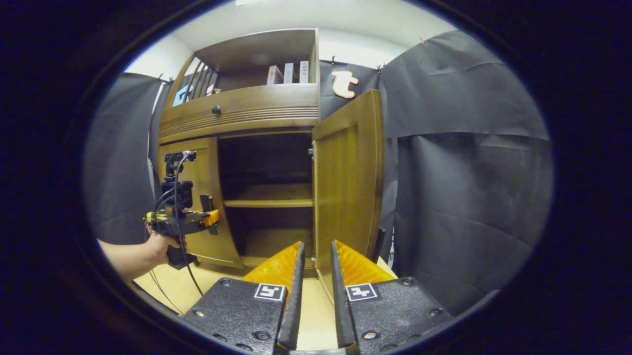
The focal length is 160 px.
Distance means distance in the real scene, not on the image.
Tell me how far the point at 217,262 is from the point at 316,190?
48.4cm

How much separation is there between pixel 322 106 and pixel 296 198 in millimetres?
847

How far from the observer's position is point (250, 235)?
2.319ft

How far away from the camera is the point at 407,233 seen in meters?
0.872

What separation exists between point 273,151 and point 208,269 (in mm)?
721

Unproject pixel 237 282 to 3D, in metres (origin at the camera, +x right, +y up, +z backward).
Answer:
(-0.046, -0.066, -0.065)

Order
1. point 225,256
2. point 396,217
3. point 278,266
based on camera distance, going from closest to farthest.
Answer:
point 278,266 < point 225,256 < point 396,217

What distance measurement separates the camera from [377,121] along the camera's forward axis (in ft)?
0.417

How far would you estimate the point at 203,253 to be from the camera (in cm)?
41.1

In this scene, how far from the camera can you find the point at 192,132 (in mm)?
344

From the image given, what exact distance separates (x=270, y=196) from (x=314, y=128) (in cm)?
28.4

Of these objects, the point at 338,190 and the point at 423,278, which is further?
the point at 423,278

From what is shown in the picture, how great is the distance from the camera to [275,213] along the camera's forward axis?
33.25 inches

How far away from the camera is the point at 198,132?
1.139 ft

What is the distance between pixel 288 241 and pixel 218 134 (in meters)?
0.581

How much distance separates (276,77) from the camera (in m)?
0.584

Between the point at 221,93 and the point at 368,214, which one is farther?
the point at 221,93

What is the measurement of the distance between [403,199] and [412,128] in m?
0.537

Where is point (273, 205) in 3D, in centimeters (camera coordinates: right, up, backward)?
(-12.4, -7.9, -43.7)

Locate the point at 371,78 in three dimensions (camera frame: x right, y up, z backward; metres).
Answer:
(0.467, 1.001, -1.028)

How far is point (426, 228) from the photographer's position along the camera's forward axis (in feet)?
2.173

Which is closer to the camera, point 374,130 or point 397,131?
point 374,130

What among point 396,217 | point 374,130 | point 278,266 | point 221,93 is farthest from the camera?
point 396,217
